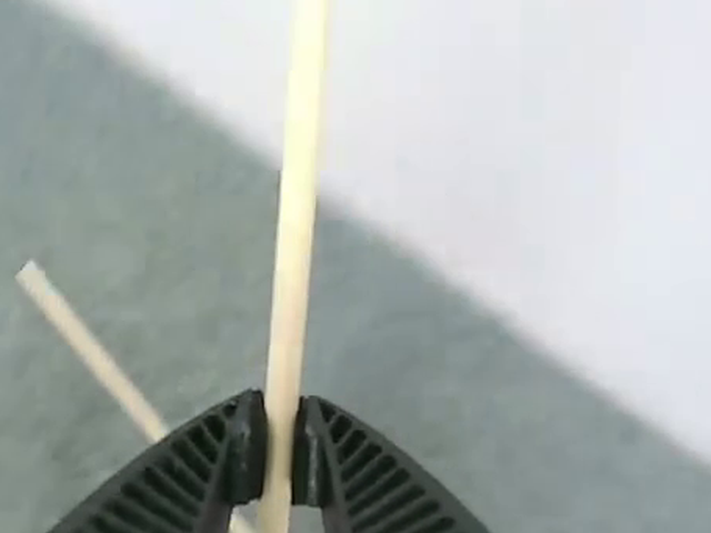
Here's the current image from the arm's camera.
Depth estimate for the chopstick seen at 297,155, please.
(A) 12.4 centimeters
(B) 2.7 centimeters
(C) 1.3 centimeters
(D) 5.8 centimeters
(A) 12.4 centimeters
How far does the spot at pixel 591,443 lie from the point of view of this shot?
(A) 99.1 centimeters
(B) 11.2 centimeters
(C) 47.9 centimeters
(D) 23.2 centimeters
(C) 47.9 centimeters
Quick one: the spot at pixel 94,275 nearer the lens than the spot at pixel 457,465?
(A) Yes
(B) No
(A) Yes
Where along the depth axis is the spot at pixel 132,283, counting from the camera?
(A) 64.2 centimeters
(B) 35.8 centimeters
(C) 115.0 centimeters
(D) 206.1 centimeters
(B) 35.8 centimeters
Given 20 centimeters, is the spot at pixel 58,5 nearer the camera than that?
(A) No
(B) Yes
(A) No
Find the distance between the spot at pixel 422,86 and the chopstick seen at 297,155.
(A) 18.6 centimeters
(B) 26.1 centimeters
(B) 26.1 centimeters
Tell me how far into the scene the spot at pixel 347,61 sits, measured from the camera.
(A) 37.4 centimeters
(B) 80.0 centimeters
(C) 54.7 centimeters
(A) 37.4 centimeters
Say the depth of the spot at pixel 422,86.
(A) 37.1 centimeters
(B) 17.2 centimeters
(A) 37.1 centimeters
